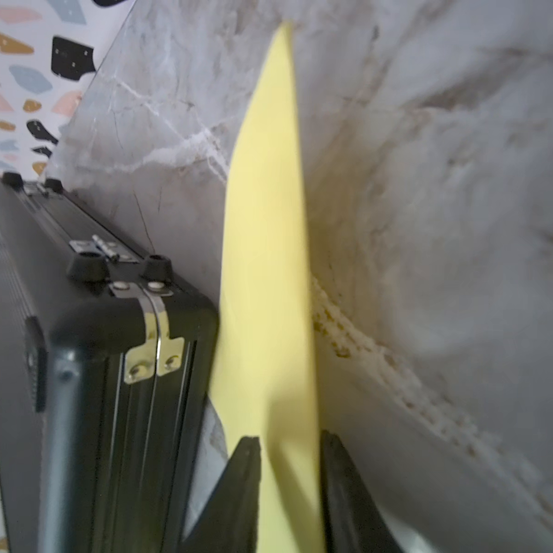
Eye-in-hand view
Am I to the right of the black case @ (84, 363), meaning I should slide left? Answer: Yes
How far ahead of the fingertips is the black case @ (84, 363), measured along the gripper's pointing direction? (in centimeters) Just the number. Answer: 1.5
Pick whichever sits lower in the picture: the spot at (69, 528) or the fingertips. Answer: The spot at (69, 528)
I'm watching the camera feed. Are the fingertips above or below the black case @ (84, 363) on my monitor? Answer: Below
